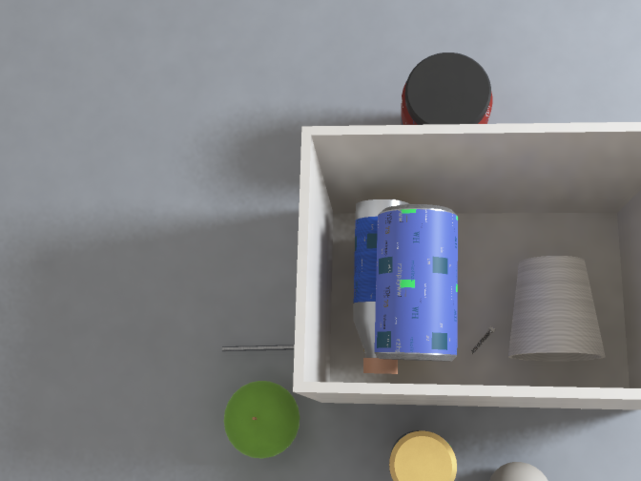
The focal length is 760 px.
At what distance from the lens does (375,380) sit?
74.5 cm

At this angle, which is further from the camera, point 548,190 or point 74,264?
point 74,264

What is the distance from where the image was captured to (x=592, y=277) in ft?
2.46

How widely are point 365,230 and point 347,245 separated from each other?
11.8 cm

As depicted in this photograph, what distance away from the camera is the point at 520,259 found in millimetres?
760

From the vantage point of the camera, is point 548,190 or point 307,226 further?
point 548,190

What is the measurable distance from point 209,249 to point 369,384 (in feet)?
1.04

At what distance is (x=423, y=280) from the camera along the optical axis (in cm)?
59.0

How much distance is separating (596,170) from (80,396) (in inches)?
21.27

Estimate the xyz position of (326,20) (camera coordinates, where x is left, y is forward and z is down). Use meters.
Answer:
(-0.007, 0.848, -0.245)

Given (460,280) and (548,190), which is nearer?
(548,190)

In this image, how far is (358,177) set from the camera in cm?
67.4

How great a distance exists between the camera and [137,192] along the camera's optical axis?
820mm

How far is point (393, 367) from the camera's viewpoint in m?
0.65

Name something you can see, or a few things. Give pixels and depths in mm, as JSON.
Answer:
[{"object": "cup", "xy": [554, 312], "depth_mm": 667}, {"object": "can", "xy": [422, 458], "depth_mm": 598}]

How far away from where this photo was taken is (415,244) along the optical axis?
59.5cm

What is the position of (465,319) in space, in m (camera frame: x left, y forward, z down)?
(-0.144, 0.751, 0.078)

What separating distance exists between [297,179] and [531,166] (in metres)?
0.26
